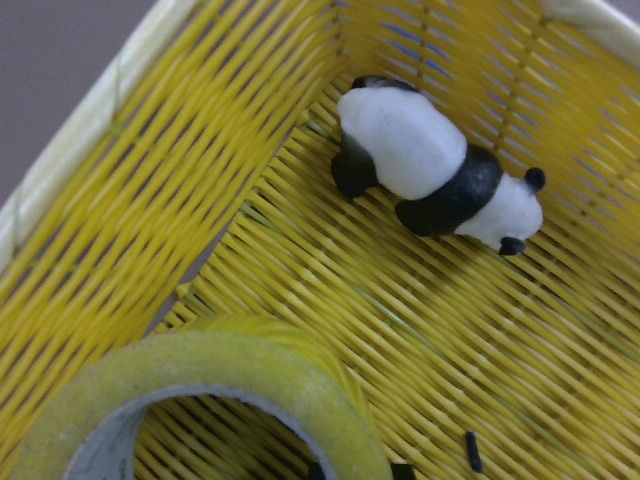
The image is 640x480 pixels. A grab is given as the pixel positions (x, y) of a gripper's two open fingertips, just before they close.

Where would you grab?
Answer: [[382, 245], [460, 122]]

